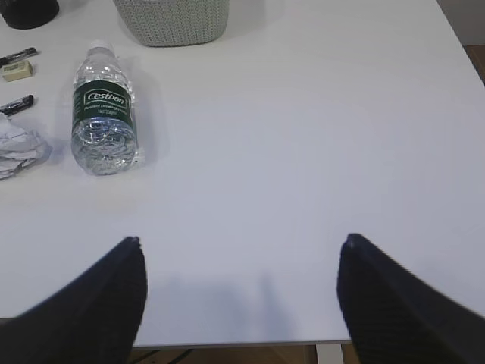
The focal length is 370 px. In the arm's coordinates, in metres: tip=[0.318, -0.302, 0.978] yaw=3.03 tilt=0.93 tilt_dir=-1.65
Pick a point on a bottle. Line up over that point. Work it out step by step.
Bottle: pixel (102, 108)
Spot straight below the gripper: (249, 323)
Offset right in the picture ~ -0.140 m
Offset up in the picture ~ 0.196 m
Picture right, in the arm's axes = (cos(yaw), sin(yaw)) = (cos(3.03), sin(3.03)) = (-0.994, 0.111)
Picture up, in the arm's axes = (-sin(yaw), cos(yaw)) = (-0.111, -0.994)
Move = offset right * picture right + offset up * picture up = -0.140 * (-0.994, 0.111) + 0.196 * (-0.111, -0.994) = (0.117, -0.210) m
New position = tip + move = (0.318, -0.302) + (0.117, -0.210) = (0.435, -0.512) m
Distance to move = sqrt(0.117**2 + (-0.210)**2) = 0.240 m
Lined up before the move (within 0.02 m)? 0.240 >= 0.02, so no
